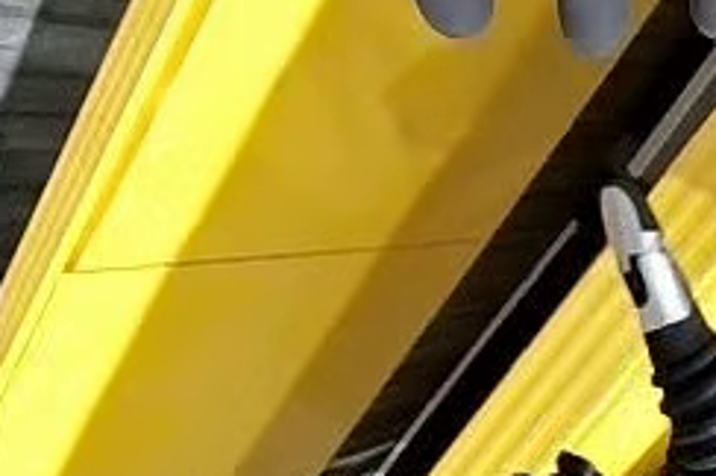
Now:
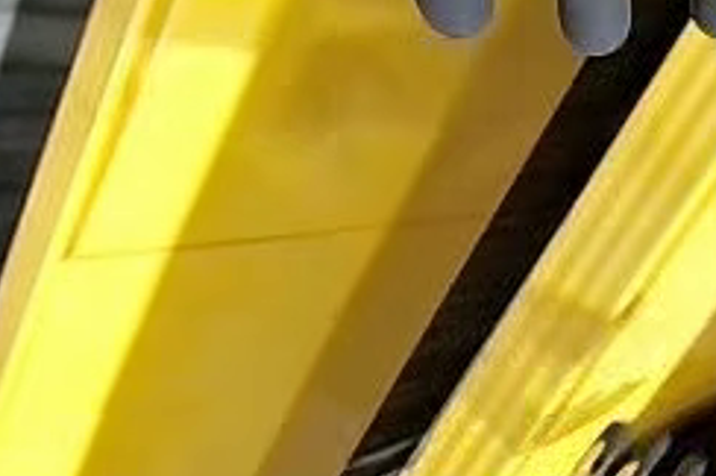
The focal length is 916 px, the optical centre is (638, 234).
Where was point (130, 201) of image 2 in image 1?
[136, 218]
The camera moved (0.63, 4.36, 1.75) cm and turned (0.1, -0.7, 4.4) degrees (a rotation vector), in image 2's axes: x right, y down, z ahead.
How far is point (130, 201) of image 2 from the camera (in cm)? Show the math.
Same point in image 1: (136, 218)
Lens distortion: small
Without the rotation = (136, 218) rotated by (-0.1, 0.7, -4.4) degrees = (151, 258)
Disparity in y = 258 − 201 = 57 px
Pixels from centre = 258 − 234 = 24 px
Depth = (focal length × move down − pixels from centre × move ahead) / disparity = (916 × 4.36 − 24 × 1.75) / 57 = (3993.76 − 42) / 57 = 3951.76 / 57 = 69.3 cm
